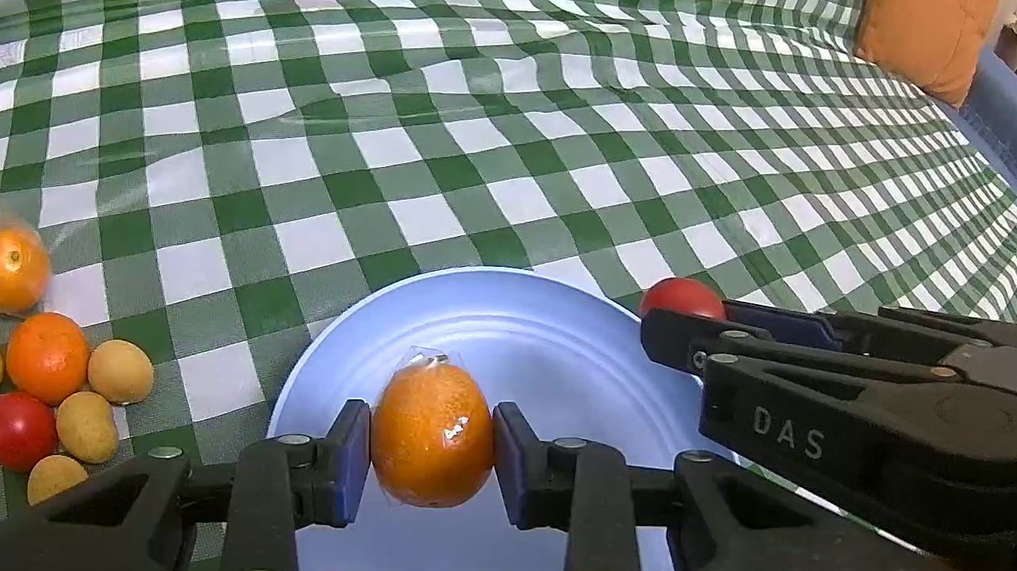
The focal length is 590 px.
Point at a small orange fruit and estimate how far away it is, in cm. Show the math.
Location: (430, 428)
Opposite edges: (432, 363), (432, 506)
Size in pixels = 506 - 363 = 143 px
Physical size ≈ 3.6 cm
Distance from the camera = focal length · physical size / size in pixels = 590 · 3.6 / 143 = 14.9 cm
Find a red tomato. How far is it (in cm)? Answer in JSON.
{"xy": [21, 432], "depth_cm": 17.7}
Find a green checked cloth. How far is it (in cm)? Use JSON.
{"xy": [289, 28], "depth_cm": 38.3}
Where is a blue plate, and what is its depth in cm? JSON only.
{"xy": [558, 350], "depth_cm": 27.0}
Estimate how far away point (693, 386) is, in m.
0.251
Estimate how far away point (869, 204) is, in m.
0.464
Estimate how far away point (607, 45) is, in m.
0.458
